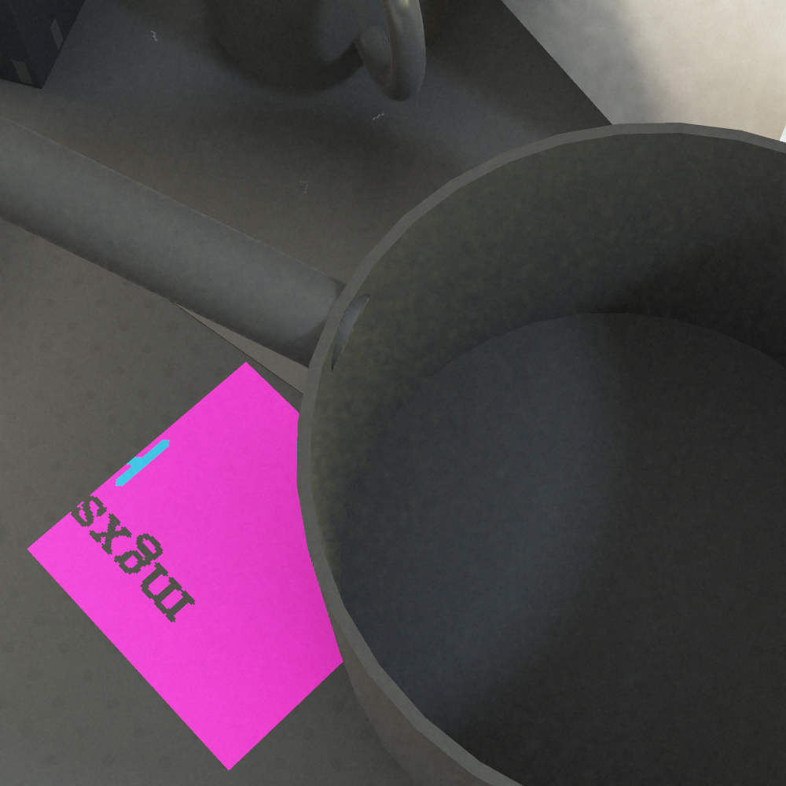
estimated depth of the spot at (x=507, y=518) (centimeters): 40.7
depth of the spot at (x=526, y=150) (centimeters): 34.9
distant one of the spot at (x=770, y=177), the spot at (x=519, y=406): spot at (x=519, y=406)
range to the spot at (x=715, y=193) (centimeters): 37.1
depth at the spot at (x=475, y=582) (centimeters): 40.0
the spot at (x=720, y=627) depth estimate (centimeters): 39.4
